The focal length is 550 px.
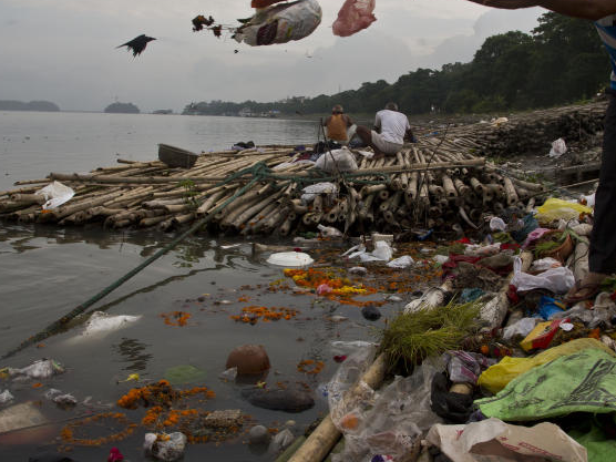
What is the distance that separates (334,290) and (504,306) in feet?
6.84

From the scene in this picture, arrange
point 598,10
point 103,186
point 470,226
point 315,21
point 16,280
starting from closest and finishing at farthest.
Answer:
point 598,10 → point 315,21 → point 16,280 → point 470,226 → point 103,186

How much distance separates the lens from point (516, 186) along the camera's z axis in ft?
28.3

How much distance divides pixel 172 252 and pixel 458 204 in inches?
154

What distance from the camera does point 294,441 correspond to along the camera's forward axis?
3.07 metres

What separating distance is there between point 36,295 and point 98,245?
6.88 ft

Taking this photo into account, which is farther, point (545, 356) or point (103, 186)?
point (103, 186)

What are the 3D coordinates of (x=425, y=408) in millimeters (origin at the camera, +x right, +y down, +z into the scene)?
(556, 824, 2593)

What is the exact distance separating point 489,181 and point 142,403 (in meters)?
6.68

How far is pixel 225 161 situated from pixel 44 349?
7438 millimetres

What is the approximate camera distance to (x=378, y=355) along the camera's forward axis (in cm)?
336

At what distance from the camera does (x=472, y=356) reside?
284cm

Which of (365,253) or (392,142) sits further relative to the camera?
(392,142)

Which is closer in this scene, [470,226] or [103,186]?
[470,226]

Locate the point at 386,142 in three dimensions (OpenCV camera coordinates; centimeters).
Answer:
(145, -164, 1005)

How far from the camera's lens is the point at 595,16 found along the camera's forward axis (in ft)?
7.84

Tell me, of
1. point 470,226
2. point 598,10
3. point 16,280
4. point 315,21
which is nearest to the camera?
point 598,10

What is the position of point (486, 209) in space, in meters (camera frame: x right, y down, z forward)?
(2.62, -0.31, 7.88)

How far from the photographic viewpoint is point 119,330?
15.7 feet

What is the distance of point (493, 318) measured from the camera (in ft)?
11.5

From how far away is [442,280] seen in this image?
5133 millimetres

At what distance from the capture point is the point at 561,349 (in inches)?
97.5

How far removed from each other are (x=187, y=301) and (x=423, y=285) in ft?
7.59
